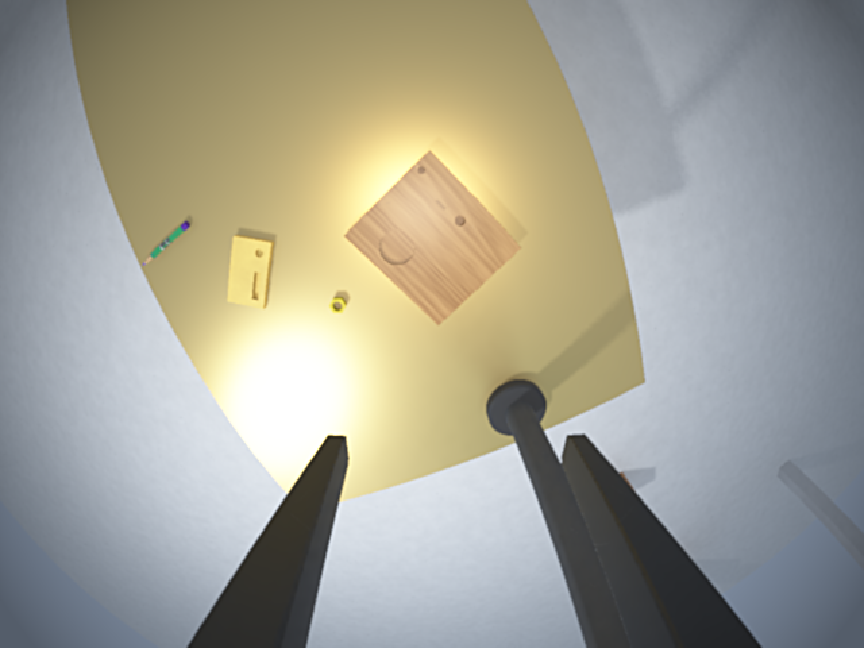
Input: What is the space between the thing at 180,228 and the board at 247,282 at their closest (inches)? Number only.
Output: 2.9
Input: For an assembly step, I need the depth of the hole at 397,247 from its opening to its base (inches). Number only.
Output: 0.2
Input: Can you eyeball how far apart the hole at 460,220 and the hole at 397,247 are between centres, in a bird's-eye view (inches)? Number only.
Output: 3.1
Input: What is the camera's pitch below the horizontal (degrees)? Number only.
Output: 70
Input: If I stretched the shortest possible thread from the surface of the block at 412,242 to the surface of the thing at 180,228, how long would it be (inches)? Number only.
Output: 8.7
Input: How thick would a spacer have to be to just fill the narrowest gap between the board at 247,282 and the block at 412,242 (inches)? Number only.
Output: 3.7
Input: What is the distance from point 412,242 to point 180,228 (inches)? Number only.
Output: 12.4
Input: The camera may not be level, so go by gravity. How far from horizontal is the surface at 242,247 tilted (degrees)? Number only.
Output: 0
